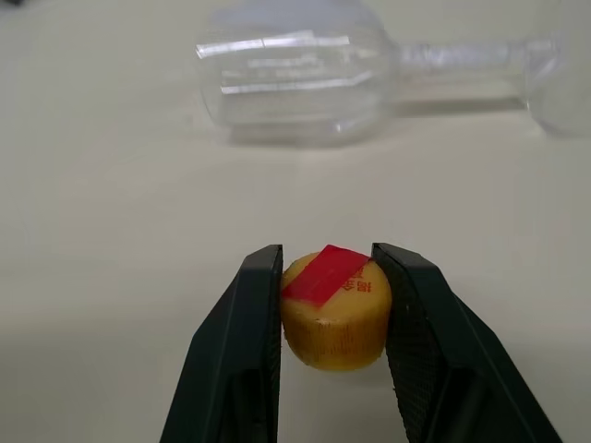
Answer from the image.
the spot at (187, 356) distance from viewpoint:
6cm.
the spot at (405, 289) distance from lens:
8cm.
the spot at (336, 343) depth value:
8cm.
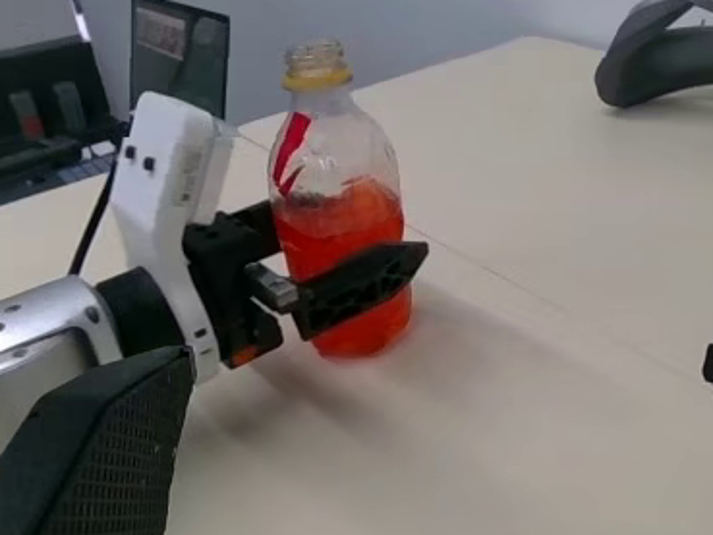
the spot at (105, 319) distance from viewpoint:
30cm.
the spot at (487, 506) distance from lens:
31cm.
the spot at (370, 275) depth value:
35cm.
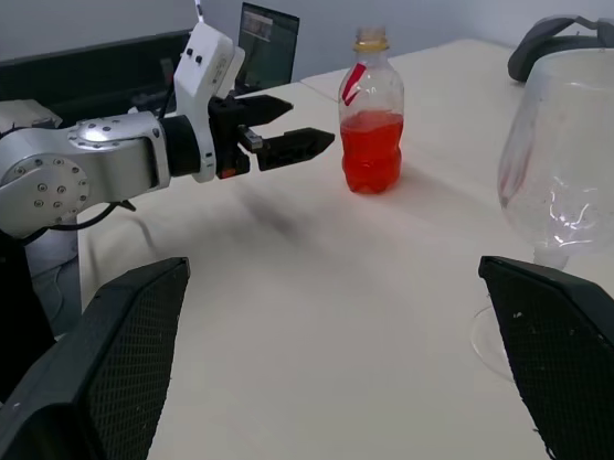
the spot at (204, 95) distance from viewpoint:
34cm.
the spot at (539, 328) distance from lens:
8cm.
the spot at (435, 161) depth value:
52cm.
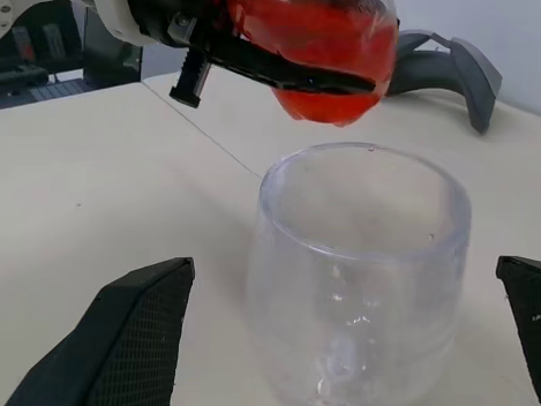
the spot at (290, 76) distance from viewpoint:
22cm.
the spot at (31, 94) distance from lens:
101cm.
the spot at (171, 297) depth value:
9cm.
